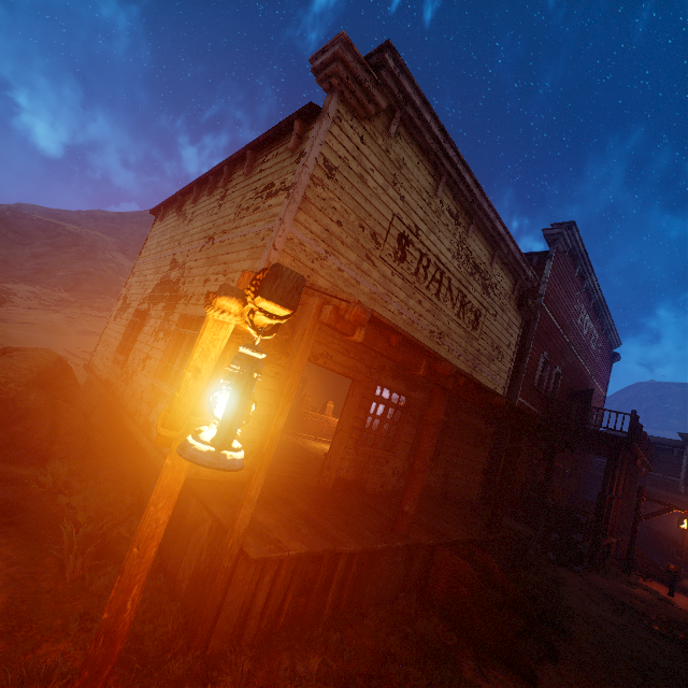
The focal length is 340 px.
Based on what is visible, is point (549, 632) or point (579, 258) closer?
point (549, 632)

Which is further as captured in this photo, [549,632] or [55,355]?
[55,355]

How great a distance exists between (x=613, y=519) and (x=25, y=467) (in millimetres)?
20465

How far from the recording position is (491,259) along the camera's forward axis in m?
10.3

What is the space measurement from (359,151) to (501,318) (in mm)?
7414

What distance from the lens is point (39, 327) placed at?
17609mm

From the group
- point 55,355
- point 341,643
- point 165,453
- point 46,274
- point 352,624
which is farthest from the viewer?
point 46,274

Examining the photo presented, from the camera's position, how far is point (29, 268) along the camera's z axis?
28.8 metres

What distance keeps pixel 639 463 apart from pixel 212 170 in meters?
19.6

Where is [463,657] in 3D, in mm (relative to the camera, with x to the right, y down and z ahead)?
(1620, 4234, 4648)

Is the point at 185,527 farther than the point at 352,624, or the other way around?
the point at 352,624

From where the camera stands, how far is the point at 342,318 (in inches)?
147

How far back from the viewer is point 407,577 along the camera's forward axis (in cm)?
552

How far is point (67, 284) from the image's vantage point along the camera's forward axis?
2756cm

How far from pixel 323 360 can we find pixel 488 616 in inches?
183

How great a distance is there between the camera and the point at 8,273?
89.0ft

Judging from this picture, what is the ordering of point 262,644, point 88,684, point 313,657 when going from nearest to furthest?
1. point 88,684
2. point 313,657
3. point 262,644

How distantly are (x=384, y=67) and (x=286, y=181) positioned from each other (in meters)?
2.88

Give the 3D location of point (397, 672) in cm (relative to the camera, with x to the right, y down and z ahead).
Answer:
(59, 363, 380)

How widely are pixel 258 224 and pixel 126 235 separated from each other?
46884mm

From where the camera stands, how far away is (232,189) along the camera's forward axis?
7770 millimetres

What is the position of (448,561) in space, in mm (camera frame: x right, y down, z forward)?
(1746, 3626, 5730)

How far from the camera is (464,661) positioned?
4.57 m
